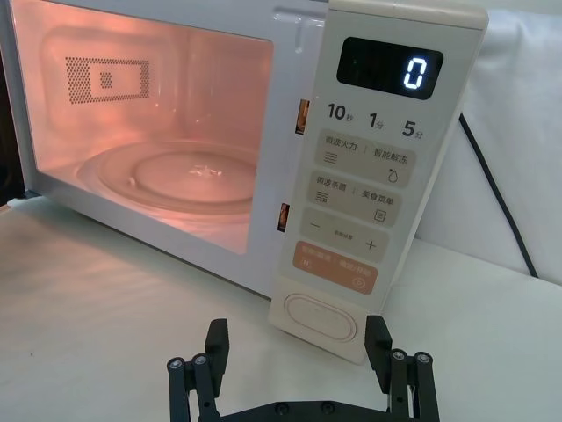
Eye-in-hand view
depth of the wide cream oval button at pixel [320, 316] (millimeters) = 260
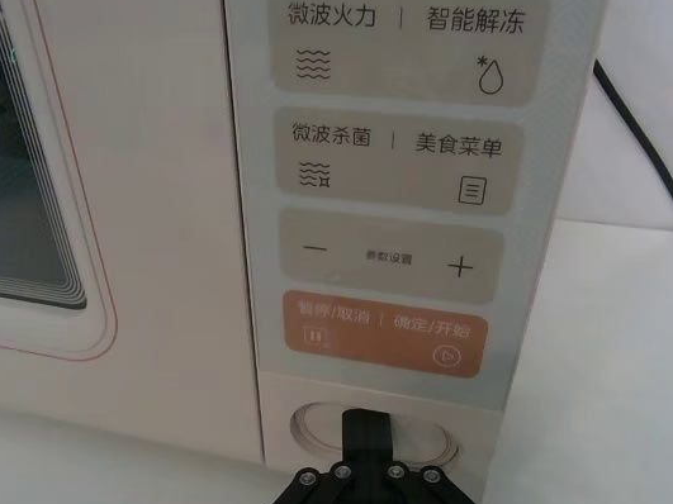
depth of the button at pixel [316, 426] (millimeters) = 177
